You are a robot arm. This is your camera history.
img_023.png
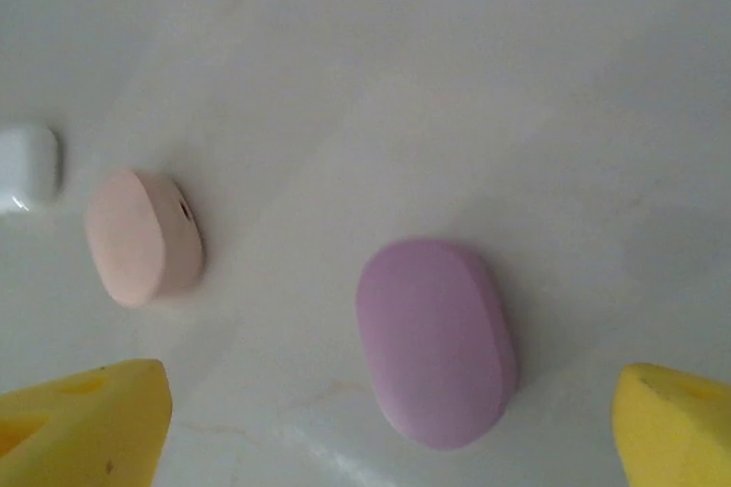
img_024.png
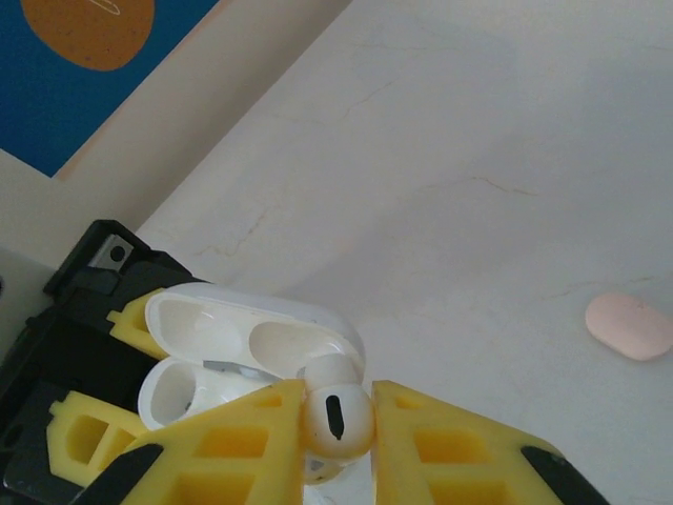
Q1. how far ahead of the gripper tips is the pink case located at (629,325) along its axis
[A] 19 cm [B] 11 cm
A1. [A]

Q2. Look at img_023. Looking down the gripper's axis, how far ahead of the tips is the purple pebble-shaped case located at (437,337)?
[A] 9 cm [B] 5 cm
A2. [B]

